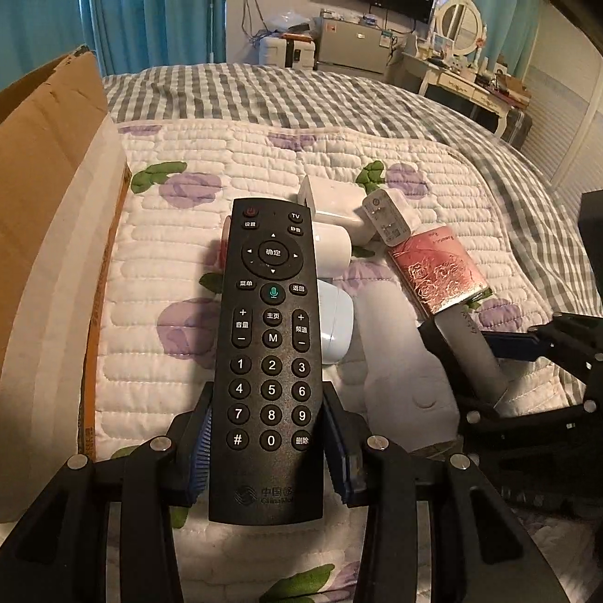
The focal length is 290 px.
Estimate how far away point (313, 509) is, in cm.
8.3
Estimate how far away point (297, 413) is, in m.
0.10
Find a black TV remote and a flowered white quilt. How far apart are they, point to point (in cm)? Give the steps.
Black TV remote: at (272, 352), depth ≈ 10.7 cm
Flowered white quilt: at (185, 371), depth ≈ 13.4 cm
Gap in the image plane ≈ 4.4 cm
Depth gap = 13.4 − 10.7 = 2.7 cm
Distance = √(gap in the image plane² + depth gap²) = √(4.4² + 2.7²) = 5.2 cm
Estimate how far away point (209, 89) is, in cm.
24.5
